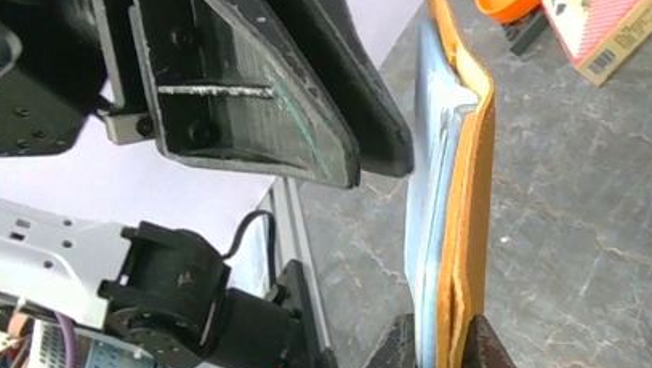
Say the depth of the surface at (324, 74). (in millimeters) Leave out the unit.
209
Does the camera see the surface at (194, 215) at a greater distance than the surface at (282, 322)? (yes/no)
yes
Could you check if the surface at (454, 306) is closer to the camera than 80 mm? (yes/no)
no
The surface at (356, 45) is how far from the camera, in millimeters? Leave out the unit.
209
So is the surface at (156, 304) further from the camera than 300 mm, would you say? (yes/no)
yes
